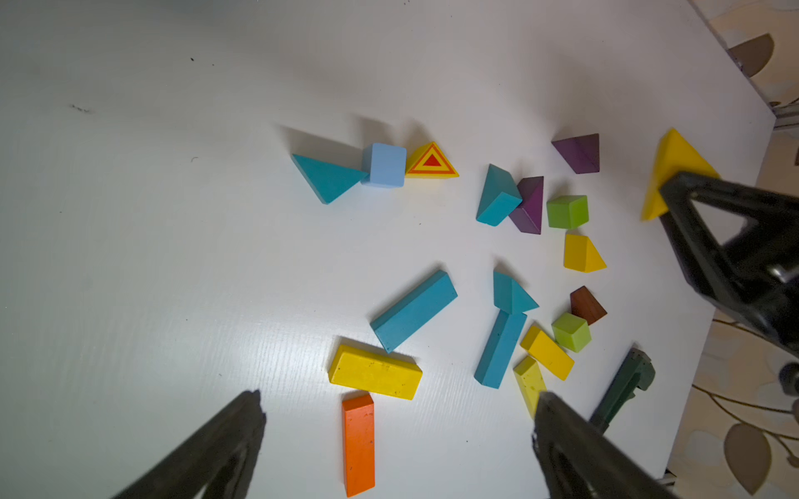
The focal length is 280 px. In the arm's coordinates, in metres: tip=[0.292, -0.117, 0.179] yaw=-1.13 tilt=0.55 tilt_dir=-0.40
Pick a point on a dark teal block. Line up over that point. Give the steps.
Dark teal block: at (434, 293)
Where the gripper would land: (320, 289)
Error right in the image ≈ 0.106 m
Error up in the image ≈ -0.011 m
Image right, in the arm's axes = (cos(yaw), sin(yaw)) = (cos(-1.13), sin(-1.13)) = (0.427, -0.904)
Image up, in the arm's axes = (-sin(yaw), cos(yaw)) = (0.904, 0.427)
Move = error right * image right + error up * image up = 0.106 * (0.427, -0.904) + (-0.011) * (0.904, 0.427) = (0.035, -0.101) m
New position = tip + move = (0.292, -0.117) + (0.035, -0.101) = (0.327, -0.218) m
Distance to move = sqrt(0.035^2 + (-0.101)^2) = 0.107 m
Lined up before moving (within 0.02 m)? 0.107 >= 0.02, so no
